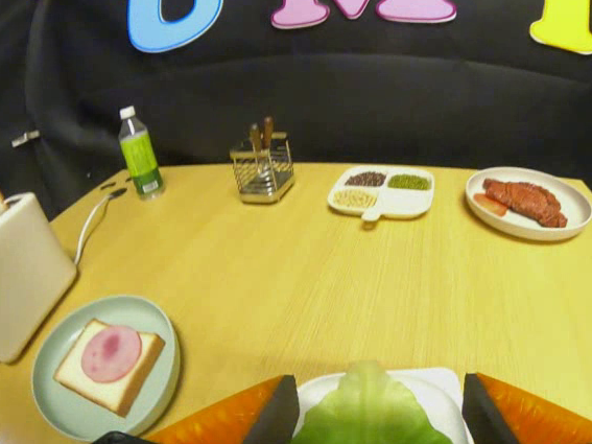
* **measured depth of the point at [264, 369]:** 289 millimeters.
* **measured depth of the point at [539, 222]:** 386 millimeters.
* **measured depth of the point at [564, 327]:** 244 millimeters.
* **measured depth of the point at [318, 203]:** 542 millimeters.
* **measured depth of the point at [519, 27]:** 449 millimeters.
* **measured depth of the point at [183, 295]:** 404 millimeters.
